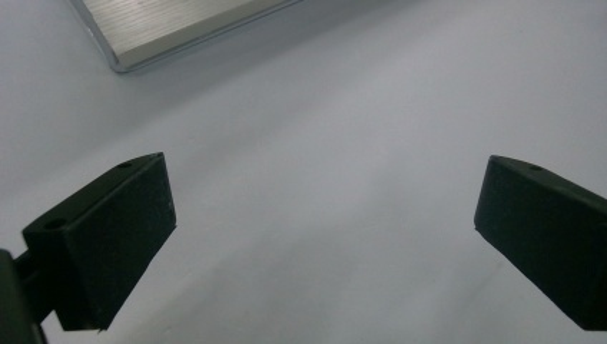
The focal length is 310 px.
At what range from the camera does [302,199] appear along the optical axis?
0.480ft

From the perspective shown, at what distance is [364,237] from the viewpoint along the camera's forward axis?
13.8cm

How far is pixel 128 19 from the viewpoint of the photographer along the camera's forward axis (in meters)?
0.19

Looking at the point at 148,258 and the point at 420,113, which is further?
the point at 420,113

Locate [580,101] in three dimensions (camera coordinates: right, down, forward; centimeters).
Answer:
(16.6, -4.3, 18.5)

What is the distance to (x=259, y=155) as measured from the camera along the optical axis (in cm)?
15.9

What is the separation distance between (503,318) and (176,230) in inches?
5.49

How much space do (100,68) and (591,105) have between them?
29.6cm

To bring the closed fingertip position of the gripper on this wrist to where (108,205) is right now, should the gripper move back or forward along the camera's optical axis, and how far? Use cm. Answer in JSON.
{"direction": "back", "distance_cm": 4.5}

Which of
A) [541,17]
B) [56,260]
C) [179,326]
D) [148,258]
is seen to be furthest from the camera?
[541,17]

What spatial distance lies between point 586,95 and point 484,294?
151mm

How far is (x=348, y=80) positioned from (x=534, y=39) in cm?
14.1

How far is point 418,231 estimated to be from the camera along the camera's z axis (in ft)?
0.46

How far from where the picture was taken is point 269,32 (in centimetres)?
21.0

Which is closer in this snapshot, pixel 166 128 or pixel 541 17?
pixel 166 128

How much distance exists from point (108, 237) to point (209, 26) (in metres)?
0.17

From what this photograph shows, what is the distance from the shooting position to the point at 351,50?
0.20m

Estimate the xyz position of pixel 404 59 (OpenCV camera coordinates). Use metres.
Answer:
(0.065, -0.073, 0.200)

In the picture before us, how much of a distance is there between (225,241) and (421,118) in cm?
12.4

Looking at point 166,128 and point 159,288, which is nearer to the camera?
point 159,288

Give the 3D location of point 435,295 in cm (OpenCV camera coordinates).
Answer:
(5.4, 5.0, 12.6)

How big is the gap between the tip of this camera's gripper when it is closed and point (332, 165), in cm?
4.6

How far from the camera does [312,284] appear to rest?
12.7 centimetres

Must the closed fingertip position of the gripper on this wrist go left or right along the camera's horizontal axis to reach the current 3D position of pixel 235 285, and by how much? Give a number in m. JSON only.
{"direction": "left", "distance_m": 0.037}

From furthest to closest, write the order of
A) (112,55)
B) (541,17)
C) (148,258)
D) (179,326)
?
(541,17) → (112,55) → (179,326) → (148,258)

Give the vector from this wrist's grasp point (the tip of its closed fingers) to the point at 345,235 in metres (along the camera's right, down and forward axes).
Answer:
(0.009, 0.026, 0.026)

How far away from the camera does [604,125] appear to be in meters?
0.18
